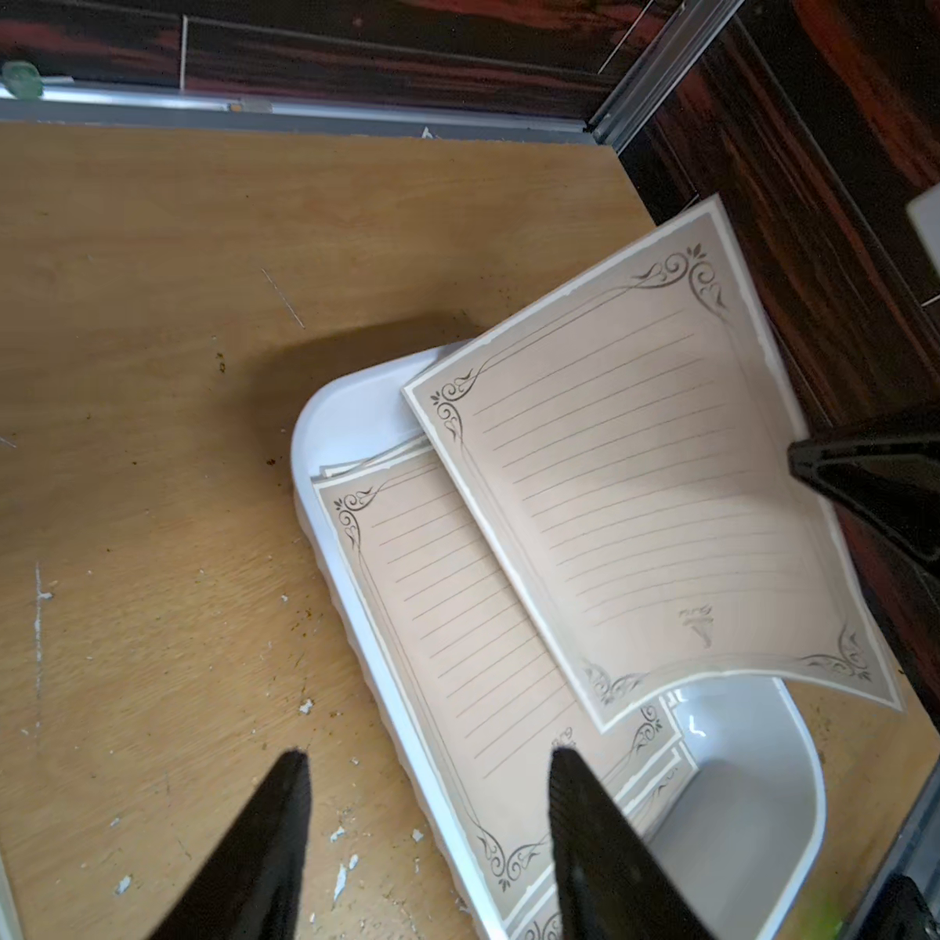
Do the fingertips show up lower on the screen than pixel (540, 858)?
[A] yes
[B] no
[B]
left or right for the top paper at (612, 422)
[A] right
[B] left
[A]
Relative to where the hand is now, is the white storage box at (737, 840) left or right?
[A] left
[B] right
[B]
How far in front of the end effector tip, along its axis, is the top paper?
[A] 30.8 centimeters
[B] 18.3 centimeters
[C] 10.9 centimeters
[B]
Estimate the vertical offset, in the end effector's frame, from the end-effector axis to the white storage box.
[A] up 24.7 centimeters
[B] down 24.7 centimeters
[B]
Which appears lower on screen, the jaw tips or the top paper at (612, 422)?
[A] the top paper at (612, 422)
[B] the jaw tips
[B]
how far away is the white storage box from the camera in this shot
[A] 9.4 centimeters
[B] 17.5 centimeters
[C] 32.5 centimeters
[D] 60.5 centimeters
[C]
